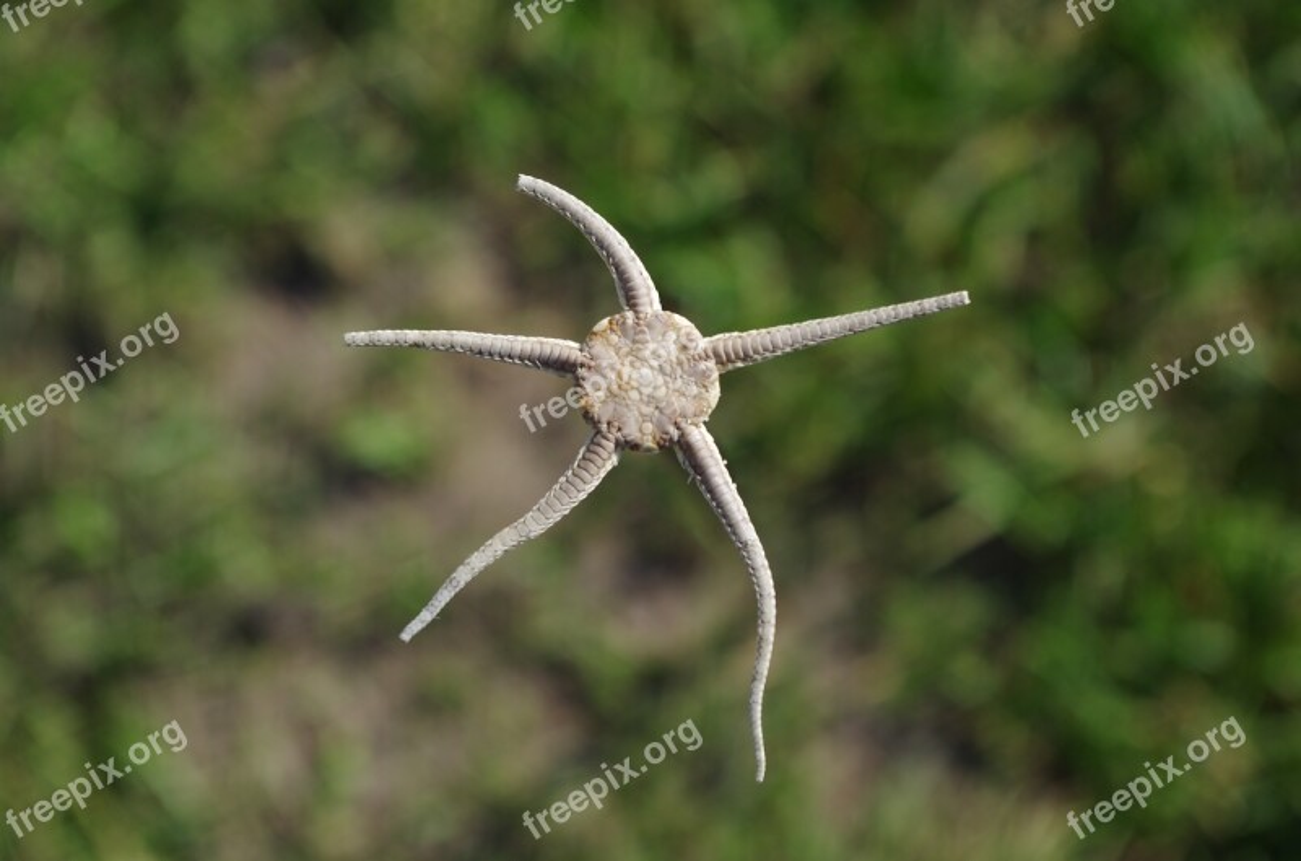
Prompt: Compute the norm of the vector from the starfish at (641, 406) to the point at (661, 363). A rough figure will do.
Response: 6 millimetres

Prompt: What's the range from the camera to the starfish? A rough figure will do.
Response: 262 millimetres

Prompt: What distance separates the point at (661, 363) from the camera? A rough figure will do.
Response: 262 millimetres

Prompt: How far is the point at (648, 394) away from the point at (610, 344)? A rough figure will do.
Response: 9 millimetres

